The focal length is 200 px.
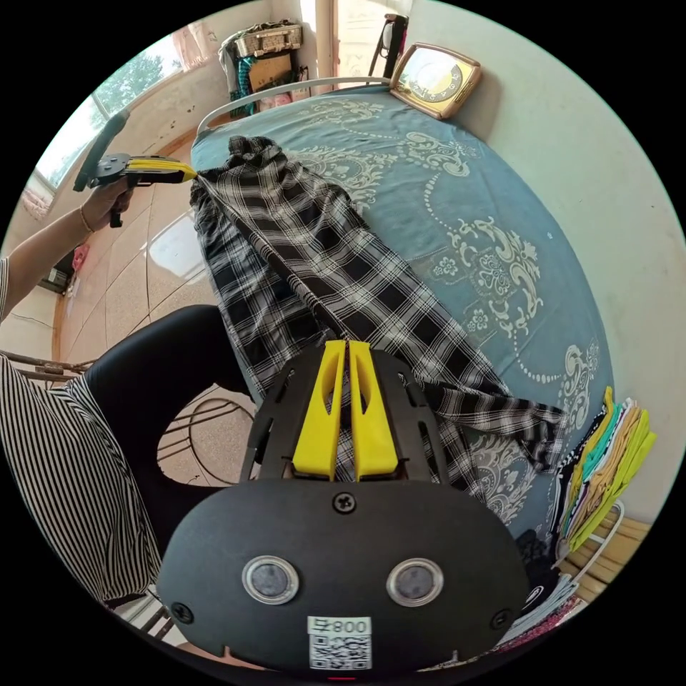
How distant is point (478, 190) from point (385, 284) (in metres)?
0.434

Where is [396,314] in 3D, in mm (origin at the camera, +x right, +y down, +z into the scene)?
(81, -57, 316)

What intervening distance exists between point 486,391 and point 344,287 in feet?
0.991

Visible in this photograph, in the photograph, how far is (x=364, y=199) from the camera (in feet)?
1.164

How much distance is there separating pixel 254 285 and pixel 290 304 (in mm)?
75

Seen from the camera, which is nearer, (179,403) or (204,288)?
(179,403)

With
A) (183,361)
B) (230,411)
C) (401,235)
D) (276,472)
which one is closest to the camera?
(276,472)

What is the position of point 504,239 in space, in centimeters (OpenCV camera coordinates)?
(38.1, -26.6, 35.0)

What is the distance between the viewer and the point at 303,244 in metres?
0.327

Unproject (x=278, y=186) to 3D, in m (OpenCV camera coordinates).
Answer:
(-0.146, -0.353, 0.336)

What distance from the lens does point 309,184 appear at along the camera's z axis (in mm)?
347

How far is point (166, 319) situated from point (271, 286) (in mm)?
203

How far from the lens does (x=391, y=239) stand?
0.343 metres

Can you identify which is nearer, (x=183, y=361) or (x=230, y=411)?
(x=183, y=361)

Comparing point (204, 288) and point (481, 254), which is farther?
point (204, 288)

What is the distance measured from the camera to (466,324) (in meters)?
0.325

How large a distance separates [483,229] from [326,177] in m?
0.383

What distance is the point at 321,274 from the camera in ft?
1.063

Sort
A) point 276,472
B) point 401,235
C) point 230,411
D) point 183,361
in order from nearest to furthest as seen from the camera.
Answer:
point 276,472, point 183,361, point 401,235, point 230,411

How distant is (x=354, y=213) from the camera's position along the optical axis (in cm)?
33.2

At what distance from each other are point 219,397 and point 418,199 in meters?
1.065

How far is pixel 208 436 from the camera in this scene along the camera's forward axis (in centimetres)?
81.4

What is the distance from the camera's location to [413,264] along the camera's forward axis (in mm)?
336
